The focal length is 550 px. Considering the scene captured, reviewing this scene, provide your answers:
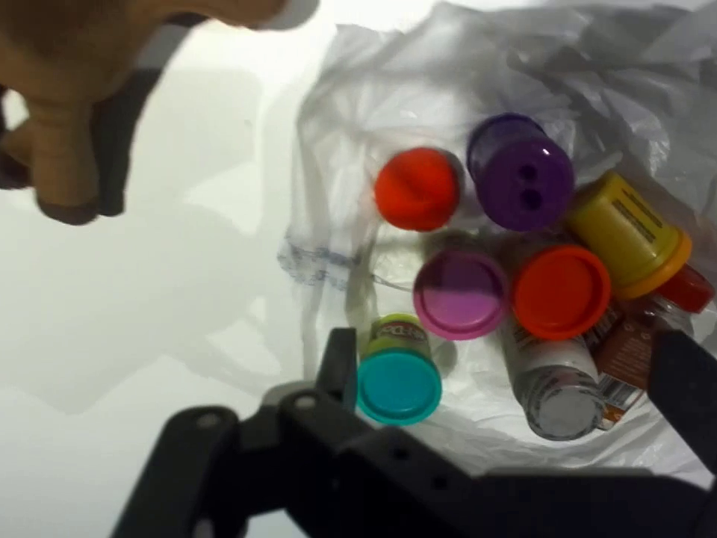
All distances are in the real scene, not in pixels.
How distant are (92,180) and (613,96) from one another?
0.27 m

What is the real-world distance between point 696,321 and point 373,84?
23.2cm

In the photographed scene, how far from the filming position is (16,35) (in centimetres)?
24.6

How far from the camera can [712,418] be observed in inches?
4.82

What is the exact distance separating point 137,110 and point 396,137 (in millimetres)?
145

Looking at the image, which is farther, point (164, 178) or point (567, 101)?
point (164, 178)

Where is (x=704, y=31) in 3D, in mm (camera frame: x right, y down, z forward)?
(174, -120, 264)

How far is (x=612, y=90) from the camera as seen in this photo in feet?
0.89

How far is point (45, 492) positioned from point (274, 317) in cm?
27.4

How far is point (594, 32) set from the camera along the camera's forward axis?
270 millimetres

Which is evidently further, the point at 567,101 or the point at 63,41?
the point at 567,101

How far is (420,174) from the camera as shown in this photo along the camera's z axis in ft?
0.91

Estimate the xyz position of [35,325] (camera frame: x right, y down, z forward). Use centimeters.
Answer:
(-21.8, 3.8, 39.1)

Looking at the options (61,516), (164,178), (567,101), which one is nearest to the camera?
(567,101)

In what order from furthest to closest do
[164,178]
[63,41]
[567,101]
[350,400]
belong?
1. [164,178]
2. [567,101]
3. [63,41]
4. [350,400]

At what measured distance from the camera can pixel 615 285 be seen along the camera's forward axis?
11.05 inches

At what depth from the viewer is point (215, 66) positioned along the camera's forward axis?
0.977 feet

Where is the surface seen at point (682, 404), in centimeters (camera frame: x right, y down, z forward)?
(8.4, 3.5, 13.5)

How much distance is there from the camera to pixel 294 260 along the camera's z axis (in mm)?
348

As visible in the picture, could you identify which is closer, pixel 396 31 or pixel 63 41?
pixel 63 41

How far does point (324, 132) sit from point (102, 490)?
1.175ft

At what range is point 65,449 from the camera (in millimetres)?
447

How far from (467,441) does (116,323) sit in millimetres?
248
